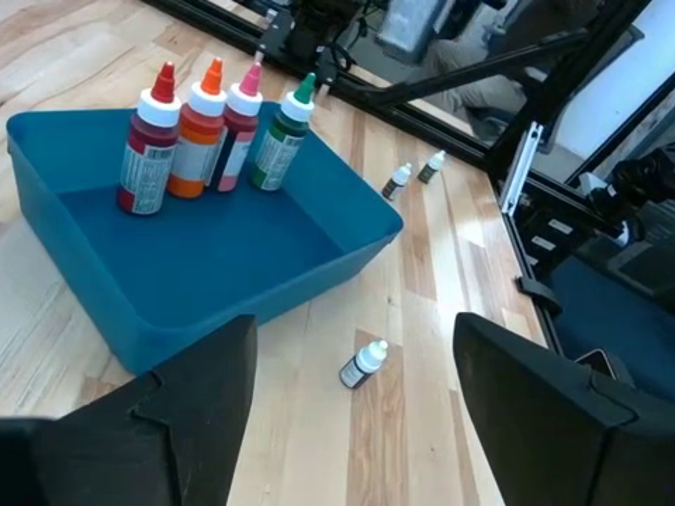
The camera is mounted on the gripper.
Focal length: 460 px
Input: Compared with the red-capped bottle seen at x=144, y=166, is the green-topped bottle seen at x=288, y=128 on the right or the left in the picture? Answer in JSON.
Output: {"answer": "right"}
Input: is the tray seen at x=241, y=252 sitting to the right of the fingers? Answer in JSON.
Output: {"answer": false}
Input: If the robot picked up the green-topped bottle seen at x=288, y=128 and carried it over to the tray seen at x=241, y=252, would it move up or down in the image? Answer in JSON.
Output: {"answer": "down"}
